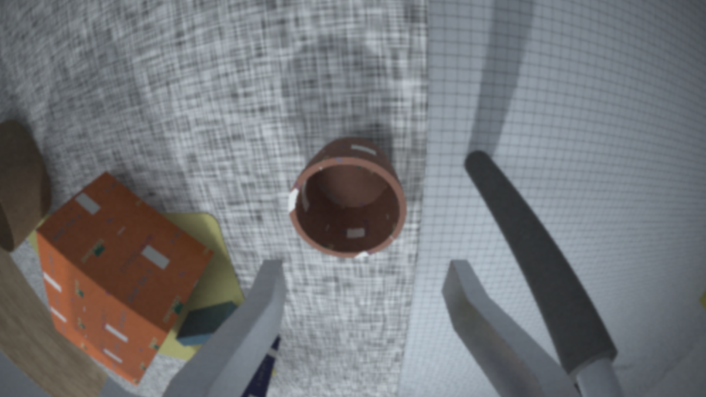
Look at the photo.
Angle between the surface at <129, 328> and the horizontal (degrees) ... 0 deg
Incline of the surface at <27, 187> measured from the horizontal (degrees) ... 84 deg
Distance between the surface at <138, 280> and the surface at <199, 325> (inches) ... 4 in
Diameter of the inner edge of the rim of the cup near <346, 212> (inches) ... 2 in
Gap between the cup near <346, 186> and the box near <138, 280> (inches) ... 4 in
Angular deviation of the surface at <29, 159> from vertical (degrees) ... 9 deg
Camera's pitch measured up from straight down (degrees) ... 30 deg
